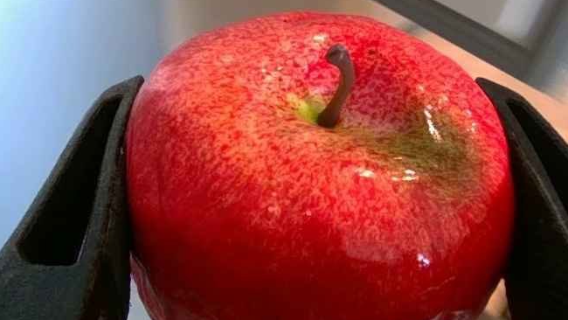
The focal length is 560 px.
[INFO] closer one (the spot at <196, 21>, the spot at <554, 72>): The spot at <554, 72>
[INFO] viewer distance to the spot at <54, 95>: 79 cm
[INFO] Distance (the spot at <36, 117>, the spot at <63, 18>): 16 cm
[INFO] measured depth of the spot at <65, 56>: 77 cm
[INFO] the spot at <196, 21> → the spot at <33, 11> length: 27 cm
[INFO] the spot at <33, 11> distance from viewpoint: 69 cm
